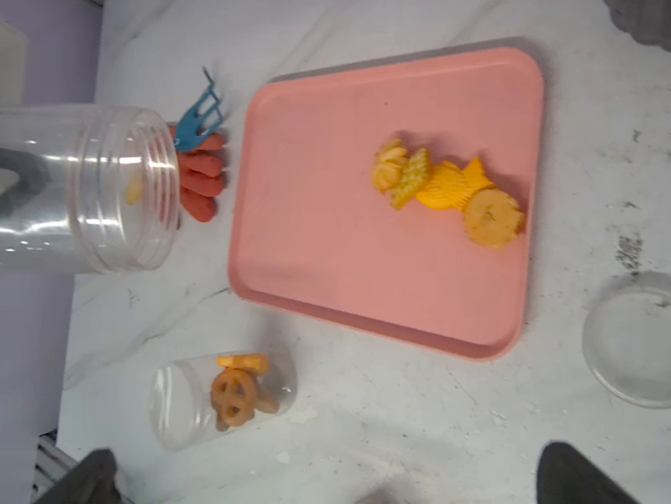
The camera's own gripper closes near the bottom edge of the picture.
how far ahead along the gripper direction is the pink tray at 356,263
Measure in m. 0.28m
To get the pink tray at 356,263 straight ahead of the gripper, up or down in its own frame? Down
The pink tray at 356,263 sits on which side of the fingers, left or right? Right
